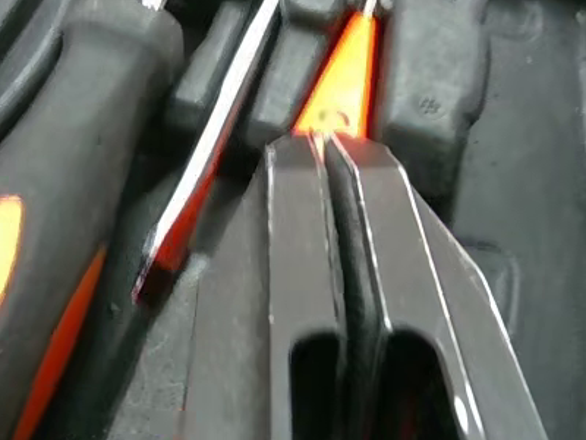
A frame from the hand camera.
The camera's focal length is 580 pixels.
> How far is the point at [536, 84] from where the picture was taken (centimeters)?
Approximately 13.0 cm.
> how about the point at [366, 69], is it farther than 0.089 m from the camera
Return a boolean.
true
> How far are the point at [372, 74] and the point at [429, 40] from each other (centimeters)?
Somewhere around 1.4 cm.
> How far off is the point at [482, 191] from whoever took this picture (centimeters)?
Close to 11.8 cm.
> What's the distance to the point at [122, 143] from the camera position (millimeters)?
The point at [122, 143] sits about 97 mm away.
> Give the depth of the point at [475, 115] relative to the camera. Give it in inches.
Close to 4.4 in.
